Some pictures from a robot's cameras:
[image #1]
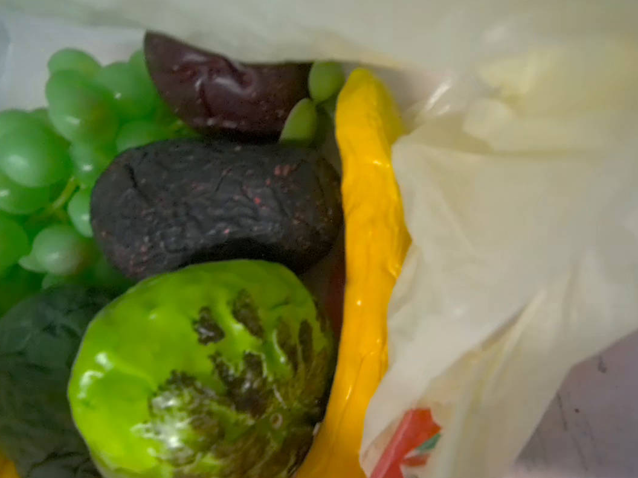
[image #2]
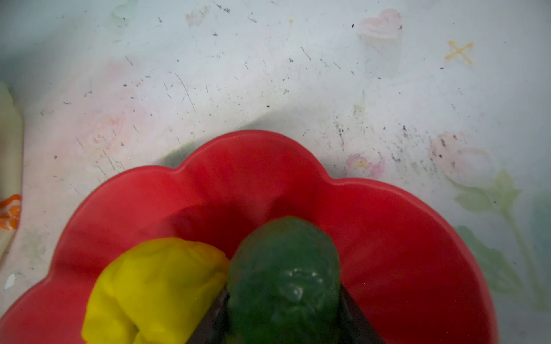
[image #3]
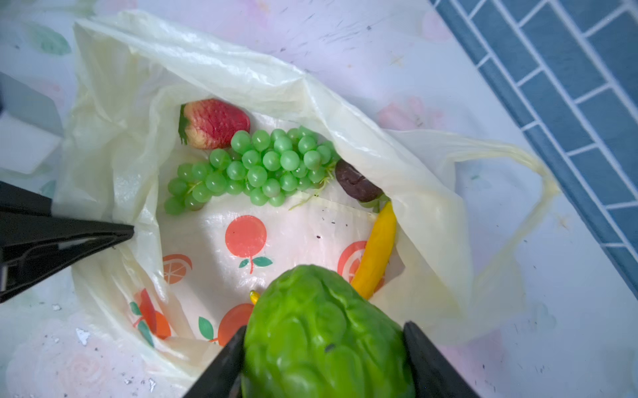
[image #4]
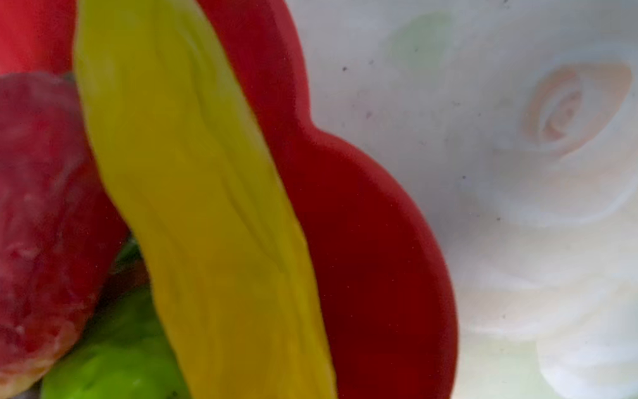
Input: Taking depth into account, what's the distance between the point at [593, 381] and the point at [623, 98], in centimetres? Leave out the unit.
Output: 8.3
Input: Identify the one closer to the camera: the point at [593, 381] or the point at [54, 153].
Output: point at [54, 153]
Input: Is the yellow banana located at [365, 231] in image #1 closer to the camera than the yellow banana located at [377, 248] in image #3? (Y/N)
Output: Y.
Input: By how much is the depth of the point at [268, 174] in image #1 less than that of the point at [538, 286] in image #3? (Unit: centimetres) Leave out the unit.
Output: 16.7
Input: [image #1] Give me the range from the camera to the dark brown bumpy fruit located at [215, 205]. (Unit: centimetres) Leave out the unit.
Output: 14.4
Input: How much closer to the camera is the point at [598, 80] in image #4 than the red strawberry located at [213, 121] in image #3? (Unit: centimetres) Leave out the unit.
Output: 8.0
